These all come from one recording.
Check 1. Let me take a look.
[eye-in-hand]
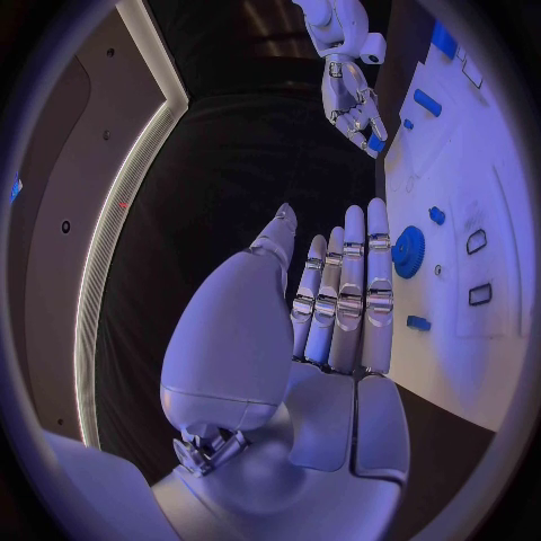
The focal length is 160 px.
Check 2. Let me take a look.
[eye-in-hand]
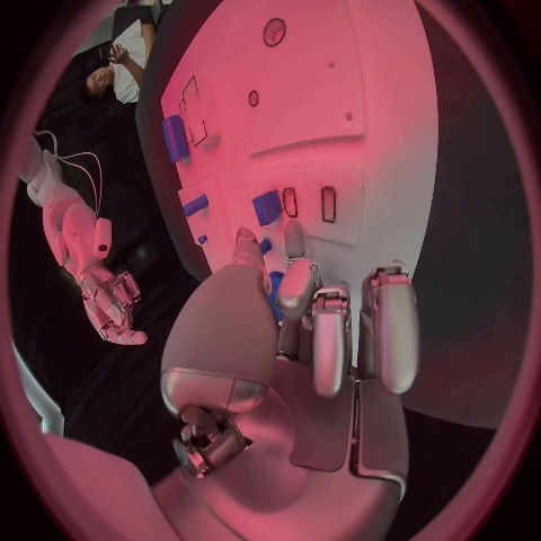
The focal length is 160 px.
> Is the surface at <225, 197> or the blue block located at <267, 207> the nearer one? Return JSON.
{"estimate": "blue block located at <267, 207>"}
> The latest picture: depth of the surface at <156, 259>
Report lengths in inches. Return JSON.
{"estimate_in": 39.8}
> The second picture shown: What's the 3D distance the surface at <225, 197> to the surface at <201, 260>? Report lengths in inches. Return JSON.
{"estimate_in": 8.9}
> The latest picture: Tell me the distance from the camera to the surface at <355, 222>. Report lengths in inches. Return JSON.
{"estimate_in": 4.3}
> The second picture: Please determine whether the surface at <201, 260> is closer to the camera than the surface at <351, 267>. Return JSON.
{"estimate": false}
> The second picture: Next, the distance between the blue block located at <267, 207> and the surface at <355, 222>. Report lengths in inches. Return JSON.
{"estimate_in": 3.0}
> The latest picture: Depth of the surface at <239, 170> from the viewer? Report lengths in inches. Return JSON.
{"estimate_in": 6.5}
